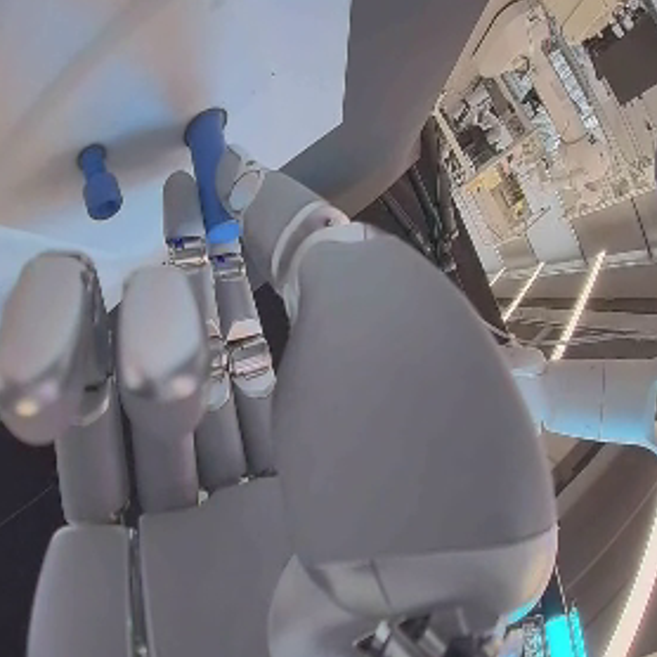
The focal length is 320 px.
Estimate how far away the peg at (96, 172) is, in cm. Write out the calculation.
Actual size ≈ 2.4 cm
Edge pixels: (89, 144), (107, 217)
Size in the image = sqrt((107 - 89)^2 + (217 - 144)^2) = 75 px
Depth = focal length * actual size / size in the image = 320 * 2.4 / 75 = 10.2 cm
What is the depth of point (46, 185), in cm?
9.6
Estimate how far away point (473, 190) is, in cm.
302.7
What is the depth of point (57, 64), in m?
0.07
